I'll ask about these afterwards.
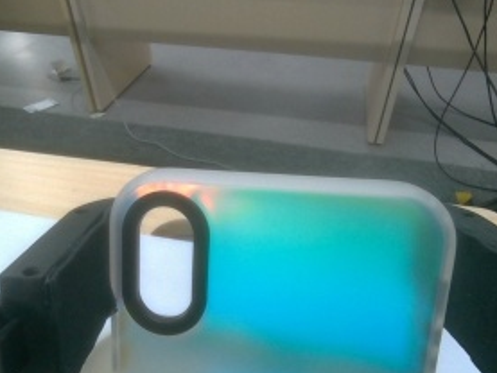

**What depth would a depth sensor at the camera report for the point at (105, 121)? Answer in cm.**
164.8

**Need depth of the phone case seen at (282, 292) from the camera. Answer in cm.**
8.1

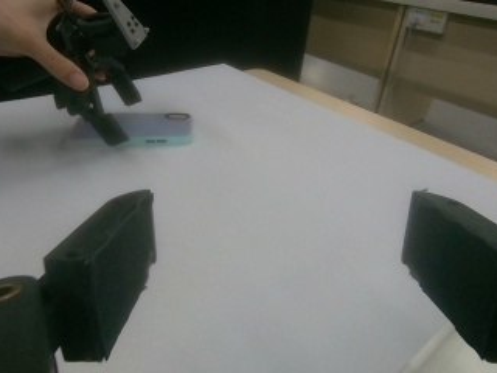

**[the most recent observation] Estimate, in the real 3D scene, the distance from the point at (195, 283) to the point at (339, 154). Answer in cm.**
24.8

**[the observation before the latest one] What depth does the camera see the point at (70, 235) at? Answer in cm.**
7.8

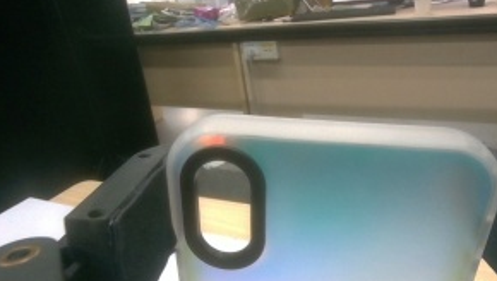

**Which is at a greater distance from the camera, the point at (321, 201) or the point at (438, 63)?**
point at (438, 63)

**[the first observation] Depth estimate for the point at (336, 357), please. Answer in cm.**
8.5

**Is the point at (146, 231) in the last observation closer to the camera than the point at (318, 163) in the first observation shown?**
Yes

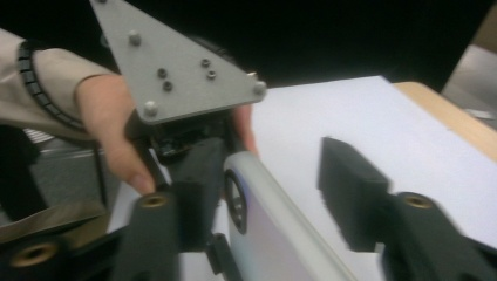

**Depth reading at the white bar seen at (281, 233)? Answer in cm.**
7.4

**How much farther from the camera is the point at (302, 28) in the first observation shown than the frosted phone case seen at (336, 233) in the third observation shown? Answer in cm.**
128.8

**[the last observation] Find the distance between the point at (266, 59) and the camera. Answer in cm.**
98.4

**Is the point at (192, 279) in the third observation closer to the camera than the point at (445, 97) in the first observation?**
Yes

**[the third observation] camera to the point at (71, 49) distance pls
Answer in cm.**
145.4

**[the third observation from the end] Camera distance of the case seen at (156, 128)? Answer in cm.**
44.0

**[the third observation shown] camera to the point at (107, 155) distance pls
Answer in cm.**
163.6

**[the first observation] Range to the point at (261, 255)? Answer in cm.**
7.9

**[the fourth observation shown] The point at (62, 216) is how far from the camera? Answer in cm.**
35.2

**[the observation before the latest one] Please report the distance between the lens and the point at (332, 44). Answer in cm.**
153.7

